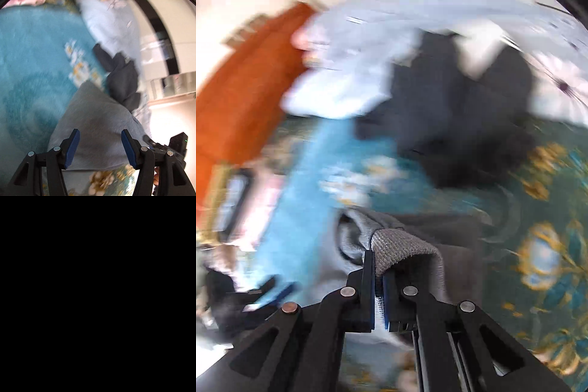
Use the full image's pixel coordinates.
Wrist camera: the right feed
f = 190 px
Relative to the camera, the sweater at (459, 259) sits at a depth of 8.1 in.
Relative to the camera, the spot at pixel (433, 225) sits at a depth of 9.8 in.
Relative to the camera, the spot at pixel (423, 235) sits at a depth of 9.4 in.
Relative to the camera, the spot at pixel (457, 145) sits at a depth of 10.0 in.
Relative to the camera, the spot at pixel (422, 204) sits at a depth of 11.7 in.
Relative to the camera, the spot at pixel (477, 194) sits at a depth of 10.2 in.
